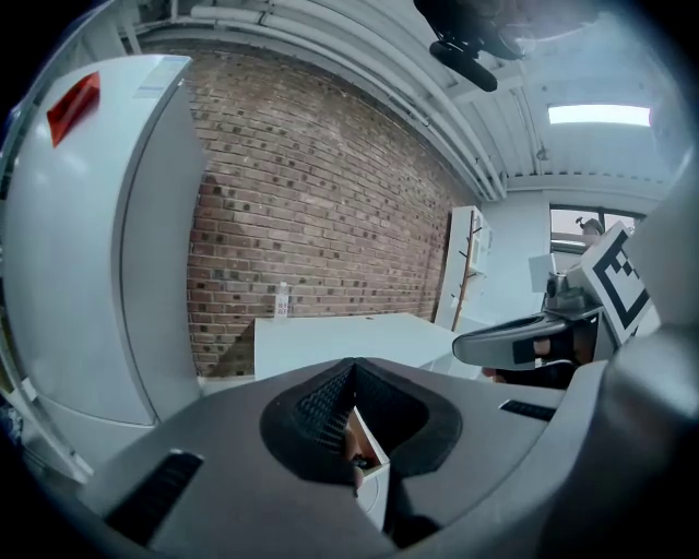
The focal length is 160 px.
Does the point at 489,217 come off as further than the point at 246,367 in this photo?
Yes

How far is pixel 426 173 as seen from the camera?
1.37 m

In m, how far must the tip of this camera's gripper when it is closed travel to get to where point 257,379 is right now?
0.47

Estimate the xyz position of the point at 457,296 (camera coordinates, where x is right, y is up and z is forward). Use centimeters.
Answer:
(113.5, -17.5, 158.4)

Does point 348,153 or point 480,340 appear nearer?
point 480,340

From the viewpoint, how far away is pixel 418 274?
1.50 m

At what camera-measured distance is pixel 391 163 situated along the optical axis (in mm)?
1121

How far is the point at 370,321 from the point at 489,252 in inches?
91.84

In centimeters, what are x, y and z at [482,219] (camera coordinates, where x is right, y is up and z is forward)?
(151.8, 69.7, 155.3)

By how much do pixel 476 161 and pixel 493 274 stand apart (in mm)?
1645

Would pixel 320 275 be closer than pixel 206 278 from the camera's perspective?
No

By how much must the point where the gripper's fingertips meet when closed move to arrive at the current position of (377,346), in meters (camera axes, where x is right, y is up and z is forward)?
(0.120, -0.267, 0.647)

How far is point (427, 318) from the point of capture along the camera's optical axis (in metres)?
1.73

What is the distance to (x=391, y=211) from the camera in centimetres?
119.3

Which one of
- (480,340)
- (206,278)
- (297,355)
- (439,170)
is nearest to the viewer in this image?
(480,340)

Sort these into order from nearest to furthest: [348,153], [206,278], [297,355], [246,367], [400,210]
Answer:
[297,355]
[206,278]
[246,367]
[348,153]
[400,210]

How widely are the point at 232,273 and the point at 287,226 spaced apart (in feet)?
1.22

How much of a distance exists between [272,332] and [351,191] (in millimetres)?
932

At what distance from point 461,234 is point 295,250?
5.559 ft

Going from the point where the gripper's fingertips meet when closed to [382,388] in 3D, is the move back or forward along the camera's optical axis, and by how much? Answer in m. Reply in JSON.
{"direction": "back", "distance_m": 0.037}

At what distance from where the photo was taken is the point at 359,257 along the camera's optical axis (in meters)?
1.10

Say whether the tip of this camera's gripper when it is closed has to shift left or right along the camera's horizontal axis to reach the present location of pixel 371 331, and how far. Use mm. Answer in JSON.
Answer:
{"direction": "right", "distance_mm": 114}

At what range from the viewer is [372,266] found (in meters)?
1.18

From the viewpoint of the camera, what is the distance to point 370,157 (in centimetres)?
101.3

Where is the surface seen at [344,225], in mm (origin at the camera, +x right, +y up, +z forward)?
(-39, 342, 1001)

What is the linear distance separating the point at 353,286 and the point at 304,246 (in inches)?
16.77

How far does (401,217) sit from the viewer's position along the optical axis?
1261mm
